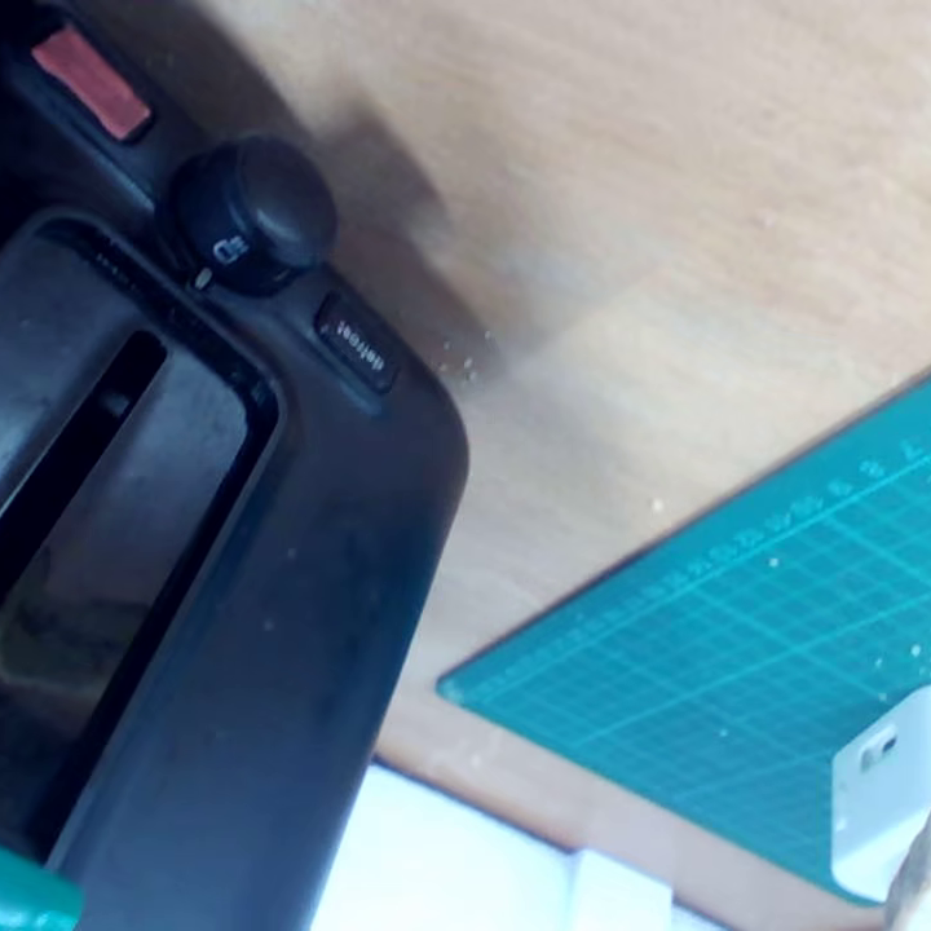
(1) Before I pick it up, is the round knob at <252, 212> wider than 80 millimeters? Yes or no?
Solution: No.
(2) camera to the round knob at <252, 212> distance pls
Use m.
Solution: Approximately 0.239 meters.
